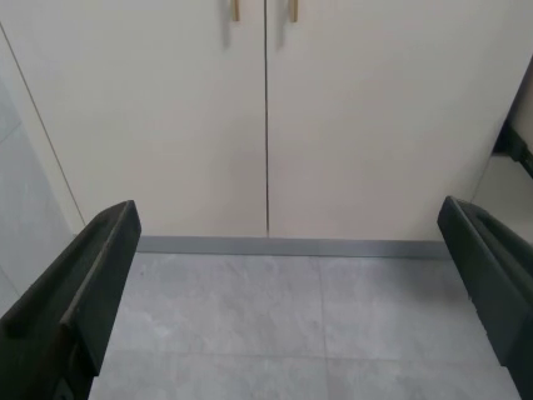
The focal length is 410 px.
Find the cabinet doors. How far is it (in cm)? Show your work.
Pixel: (258, 113)
Edge pixels: (38, 118), (265, 118)
Apparent size = 265 - 38 = 227 px
True size ≈ 36.6 cm
Distance from the camera = focal length * true size / apparent size = 410 * 36.6 / 227 = 66.1 cm
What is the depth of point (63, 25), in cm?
54.7
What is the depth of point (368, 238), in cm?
80.8
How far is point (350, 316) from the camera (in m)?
0.802
